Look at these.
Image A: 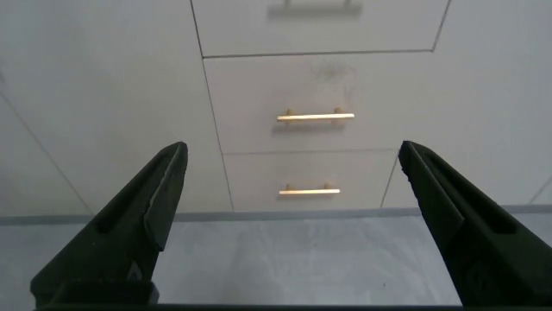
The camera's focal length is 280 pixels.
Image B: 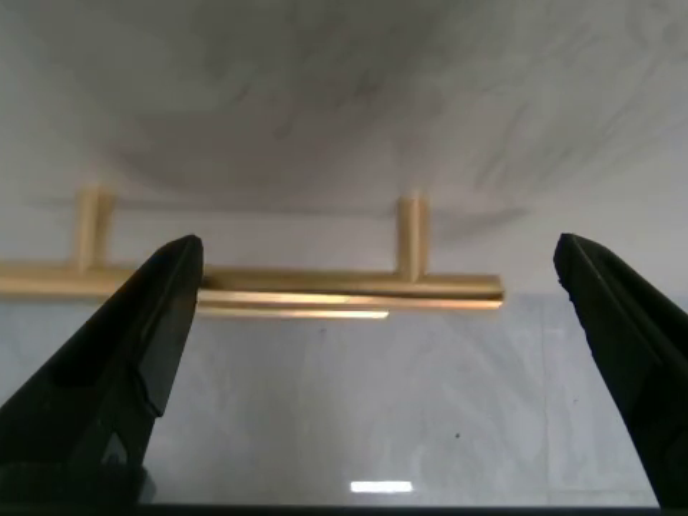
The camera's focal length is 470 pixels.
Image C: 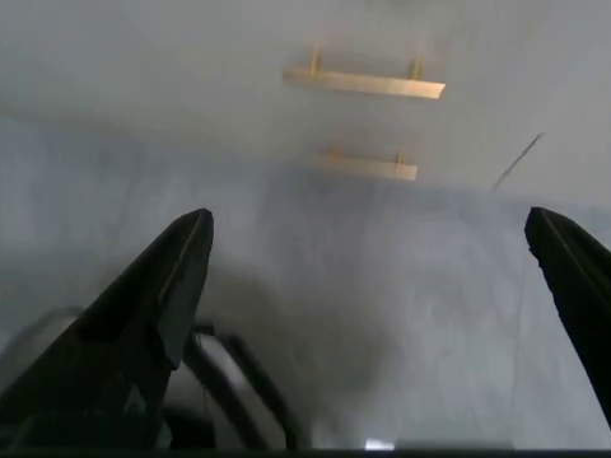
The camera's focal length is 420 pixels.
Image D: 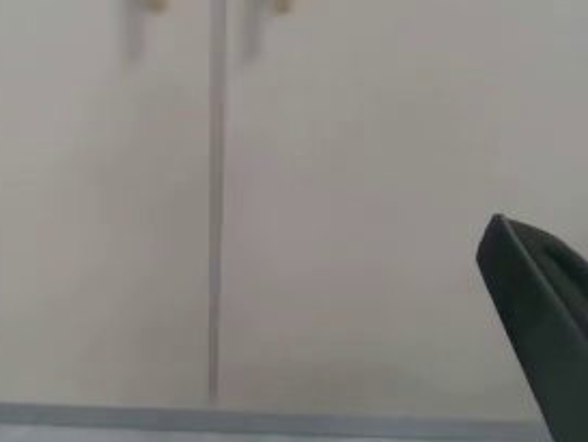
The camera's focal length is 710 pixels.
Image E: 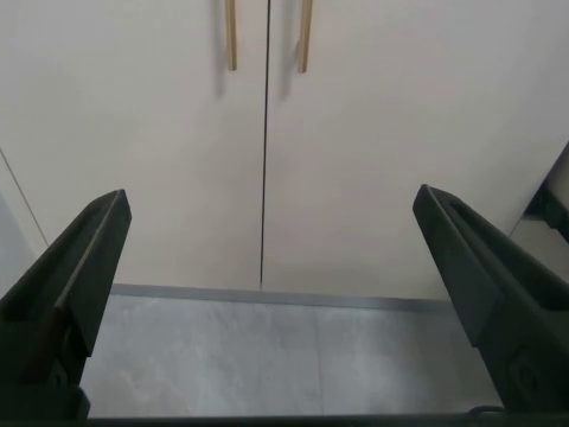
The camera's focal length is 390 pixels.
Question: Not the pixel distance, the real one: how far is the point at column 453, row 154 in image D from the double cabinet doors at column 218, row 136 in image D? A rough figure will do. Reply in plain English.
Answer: I get 0.17 m.

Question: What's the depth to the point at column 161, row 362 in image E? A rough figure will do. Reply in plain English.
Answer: Close to 0.72 m.

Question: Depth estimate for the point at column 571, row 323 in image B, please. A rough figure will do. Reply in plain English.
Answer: The point at column 571, row 323 in image B sits about 0.55 m away.

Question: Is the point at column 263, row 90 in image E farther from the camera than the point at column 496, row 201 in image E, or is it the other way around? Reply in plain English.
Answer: The point at column 496, row 201 in image E is the more distant one.

